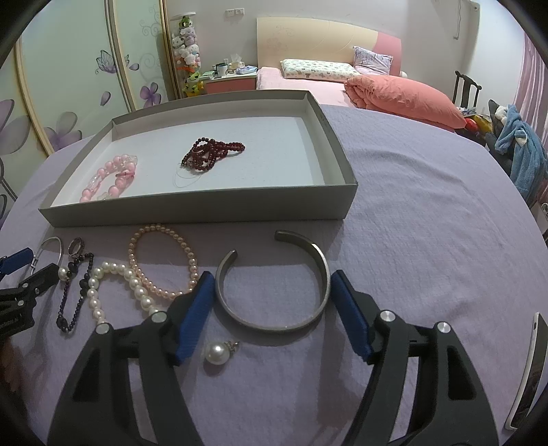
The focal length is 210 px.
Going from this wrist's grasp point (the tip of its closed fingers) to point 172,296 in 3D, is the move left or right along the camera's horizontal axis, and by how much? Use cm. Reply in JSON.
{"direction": "left", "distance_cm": 6.3}

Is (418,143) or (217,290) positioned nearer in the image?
(217,290)

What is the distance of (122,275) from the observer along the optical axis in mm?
120

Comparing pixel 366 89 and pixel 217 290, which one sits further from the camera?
pixel 366 89

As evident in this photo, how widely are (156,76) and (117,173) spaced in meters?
1.879

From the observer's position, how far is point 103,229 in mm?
148

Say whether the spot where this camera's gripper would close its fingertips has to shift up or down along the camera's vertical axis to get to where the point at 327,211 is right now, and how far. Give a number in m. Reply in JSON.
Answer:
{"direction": "up", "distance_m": 0.045}

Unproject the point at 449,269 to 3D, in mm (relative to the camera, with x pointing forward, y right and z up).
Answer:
(121, 140, -36)

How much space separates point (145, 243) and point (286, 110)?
0.789 feet

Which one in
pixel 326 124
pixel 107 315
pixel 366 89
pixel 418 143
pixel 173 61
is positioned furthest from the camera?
pixel 173 61

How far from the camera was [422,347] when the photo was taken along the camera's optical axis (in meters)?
0.055

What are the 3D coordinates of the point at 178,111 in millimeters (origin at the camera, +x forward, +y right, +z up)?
(257, -141, 166)

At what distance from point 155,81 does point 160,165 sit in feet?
6.165

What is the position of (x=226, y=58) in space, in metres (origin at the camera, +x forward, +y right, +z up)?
(1.553, -0.457, 1.605)

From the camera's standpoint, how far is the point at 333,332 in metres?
0.104

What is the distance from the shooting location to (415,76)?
1540mm

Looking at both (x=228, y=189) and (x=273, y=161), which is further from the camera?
(x=273, y=161)

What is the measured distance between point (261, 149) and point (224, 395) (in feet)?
0.687

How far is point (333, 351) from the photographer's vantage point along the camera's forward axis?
3.80 inches

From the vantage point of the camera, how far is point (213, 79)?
1.464m

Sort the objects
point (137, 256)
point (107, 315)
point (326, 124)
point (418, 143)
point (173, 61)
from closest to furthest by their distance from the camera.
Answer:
point (107, 315), point (137, 256), point (326, 124), point (418, 143), point (173, 61)

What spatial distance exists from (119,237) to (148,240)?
0.034 metres

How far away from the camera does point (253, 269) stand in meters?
0.129

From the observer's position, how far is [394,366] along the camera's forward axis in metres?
0.046

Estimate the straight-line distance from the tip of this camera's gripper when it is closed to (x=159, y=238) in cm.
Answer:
9.2

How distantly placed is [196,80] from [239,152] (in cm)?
193.8

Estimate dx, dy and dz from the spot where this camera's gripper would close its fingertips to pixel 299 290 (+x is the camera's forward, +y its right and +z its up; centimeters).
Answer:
(-0.9, 1.4, -0.3)
